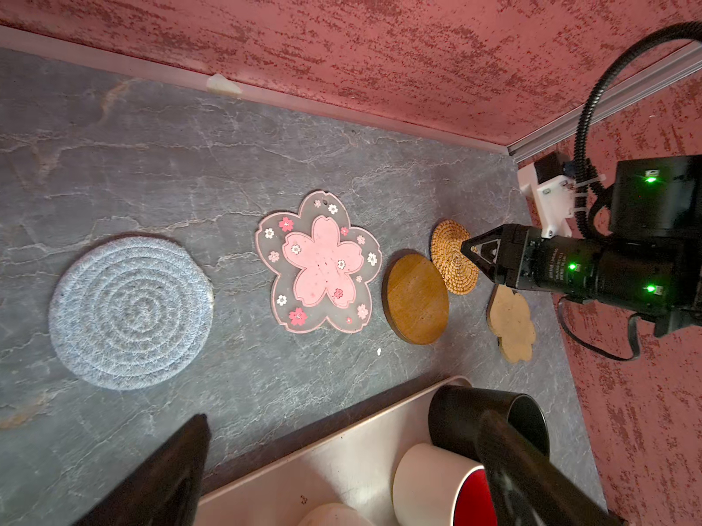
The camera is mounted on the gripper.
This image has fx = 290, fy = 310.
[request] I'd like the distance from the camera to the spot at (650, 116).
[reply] Approximately 51.8 cm.
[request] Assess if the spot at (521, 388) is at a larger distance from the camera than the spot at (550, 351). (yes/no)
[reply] No.
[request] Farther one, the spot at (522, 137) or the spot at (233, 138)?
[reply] The spot at (522, 137).
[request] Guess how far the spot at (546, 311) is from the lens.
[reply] Approximately 58.0 cm.
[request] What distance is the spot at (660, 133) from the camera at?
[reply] Approximately 51.1 cm.
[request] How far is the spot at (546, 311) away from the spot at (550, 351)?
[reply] Approximately 6.9 cm.
